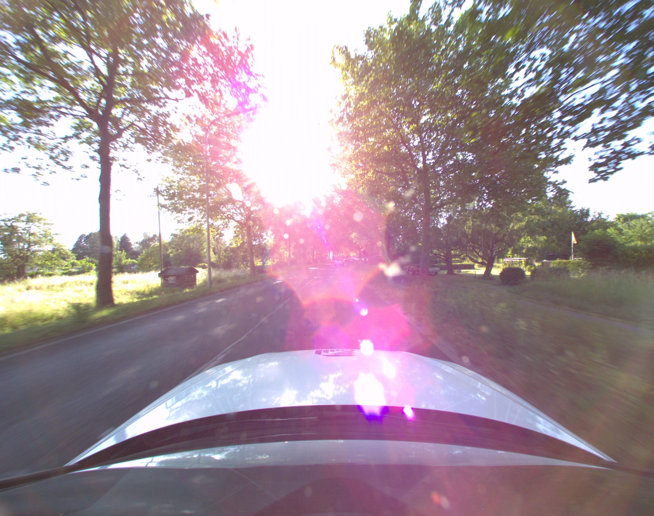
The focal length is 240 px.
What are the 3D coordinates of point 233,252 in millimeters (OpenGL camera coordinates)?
(-20506, 869, -51314)

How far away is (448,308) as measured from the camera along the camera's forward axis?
20.5ft

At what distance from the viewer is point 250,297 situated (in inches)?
400

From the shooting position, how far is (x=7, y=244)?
120 feet

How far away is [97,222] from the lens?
8.02m

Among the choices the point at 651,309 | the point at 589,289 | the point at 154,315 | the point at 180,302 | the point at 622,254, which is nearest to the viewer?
the point at 154,315

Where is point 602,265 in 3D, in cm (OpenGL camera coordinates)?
(2107, -68, -1901)

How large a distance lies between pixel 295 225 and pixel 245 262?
22.1 meters

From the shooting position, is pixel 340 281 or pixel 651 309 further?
pixel 340 281

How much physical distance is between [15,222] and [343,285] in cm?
5120

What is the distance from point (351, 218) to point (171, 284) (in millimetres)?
19451

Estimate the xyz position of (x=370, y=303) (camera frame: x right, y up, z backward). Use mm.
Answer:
(1333, -1597, -8350)

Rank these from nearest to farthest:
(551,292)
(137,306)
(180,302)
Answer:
(137,306) → (180,302) → (551,292)

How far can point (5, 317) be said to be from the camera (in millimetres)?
10635

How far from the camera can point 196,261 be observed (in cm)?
7569

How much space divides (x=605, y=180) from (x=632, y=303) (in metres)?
8.18

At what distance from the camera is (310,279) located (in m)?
18.7

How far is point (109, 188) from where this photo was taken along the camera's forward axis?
319 inches

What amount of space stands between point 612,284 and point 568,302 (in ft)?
9.01

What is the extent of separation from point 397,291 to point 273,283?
29.6 feet

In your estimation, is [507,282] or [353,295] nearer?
[353,295]

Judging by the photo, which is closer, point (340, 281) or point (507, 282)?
point (340, 281)

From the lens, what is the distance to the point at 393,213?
23091 millimetres
